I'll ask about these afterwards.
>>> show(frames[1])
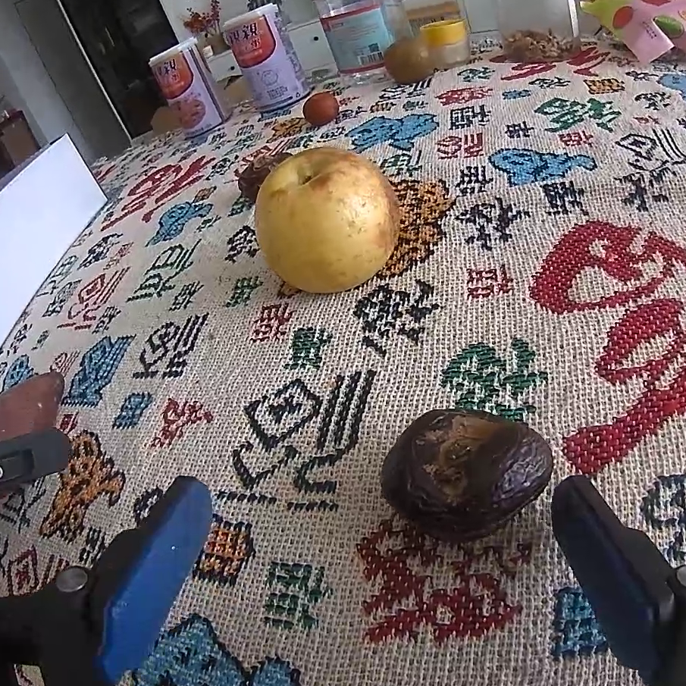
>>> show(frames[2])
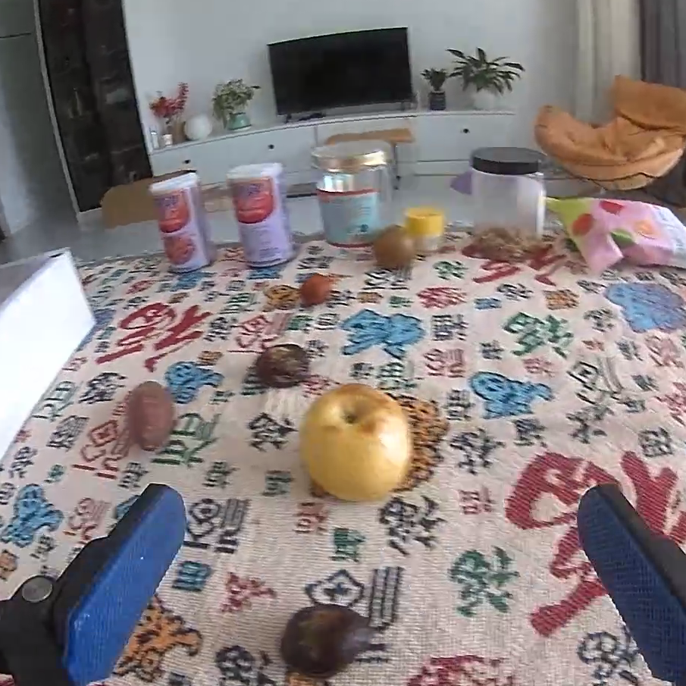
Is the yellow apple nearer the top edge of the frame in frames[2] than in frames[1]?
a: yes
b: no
b
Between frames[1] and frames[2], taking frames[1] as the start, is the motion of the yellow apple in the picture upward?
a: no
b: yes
a
